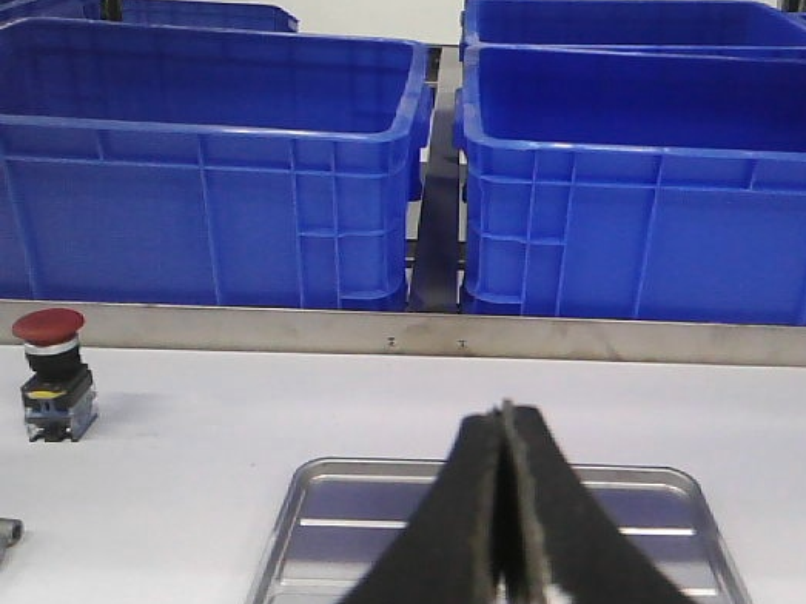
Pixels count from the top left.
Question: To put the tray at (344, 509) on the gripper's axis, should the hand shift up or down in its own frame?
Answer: Move down.

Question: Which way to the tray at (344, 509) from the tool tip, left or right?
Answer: For the tray at (344, 509), it's left.

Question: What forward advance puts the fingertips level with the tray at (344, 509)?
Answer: Estimated 0.251 meters.

